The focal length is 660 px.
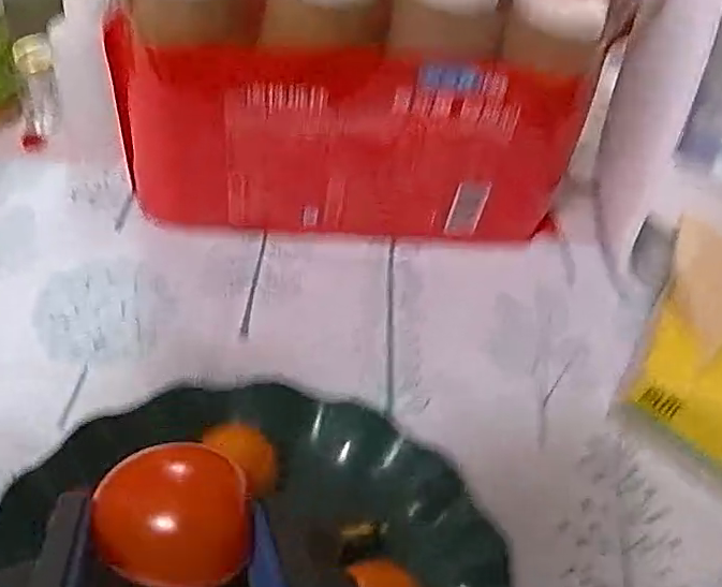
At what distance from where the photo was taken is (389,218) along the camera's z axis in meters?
0.415

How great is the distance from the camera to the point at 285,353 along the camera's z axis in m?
0.359

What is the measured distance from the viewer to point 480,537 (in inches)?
10.84

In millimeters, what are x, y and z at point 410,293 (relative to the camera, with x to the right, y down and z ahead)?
(31, 0, 406)

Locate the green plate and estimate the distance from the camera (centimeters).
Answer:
[447, 484], 29.1 centimeters

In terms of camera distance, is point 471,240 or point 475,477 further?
point 471,240

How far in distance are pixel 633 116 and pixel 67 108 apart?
15.82 inches

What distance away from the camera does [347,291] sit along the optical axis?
0.398 meters

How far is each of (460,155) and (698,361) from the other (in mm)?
177

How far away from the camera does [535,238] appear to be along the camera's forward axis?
46.3 centimetres

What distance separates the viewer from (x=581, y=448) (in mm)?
346

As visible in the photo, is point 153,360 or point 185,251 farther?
point 185,251

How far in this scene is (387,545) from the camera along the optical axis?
28.3 cm

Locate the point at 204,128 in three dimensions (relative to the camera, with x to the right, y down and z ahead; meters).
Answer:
(-0.082, -0.091, 0.343)

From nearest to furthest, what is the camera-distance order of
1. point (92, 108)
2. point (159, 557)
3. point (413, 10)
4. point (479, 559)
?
1. point (159, 557)
2. point (479, 559)
3. point (413, 10)
4. point (92, 108)

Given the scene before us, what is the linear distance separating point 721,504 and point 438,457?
0.630 feet

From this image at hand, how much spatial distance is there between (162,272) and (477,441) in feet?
0.693

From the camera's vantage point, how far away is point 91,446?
0.276 metres

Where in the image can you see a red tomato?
(168, 533)
